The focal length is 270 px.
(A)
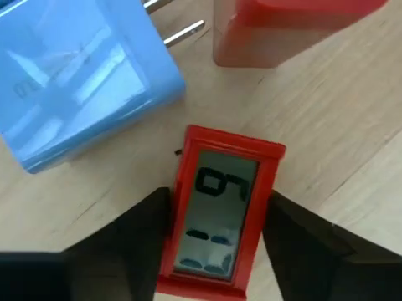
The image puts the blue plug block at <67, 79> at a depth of 65 millimetres.
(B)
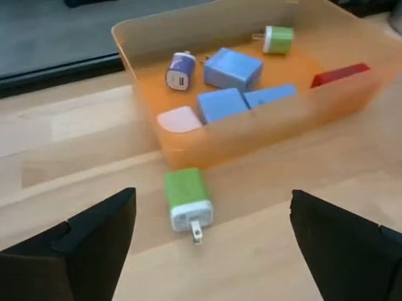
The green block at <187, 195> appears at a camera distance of 205 millimetres.
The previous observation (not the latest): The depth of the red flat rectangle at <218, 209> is 94 millimetres.
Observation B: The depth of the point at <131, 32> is 298 millimetres.
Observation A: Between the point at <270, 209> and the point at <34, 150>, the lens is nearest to the point at <34, 150>.
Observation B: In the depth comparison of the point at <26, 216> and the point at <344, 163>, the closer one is the point at <26, 216>.
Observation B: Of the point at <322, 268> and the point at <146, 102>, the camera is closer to the point at <322, 268>.
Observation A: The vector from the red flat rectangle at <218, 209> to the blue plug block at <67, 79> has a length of 62 millimetres.
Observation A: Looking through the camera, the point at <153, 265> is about 81 millimetres away.
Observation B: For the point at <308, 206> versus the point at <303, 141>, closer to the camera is the point at <308, 206>.
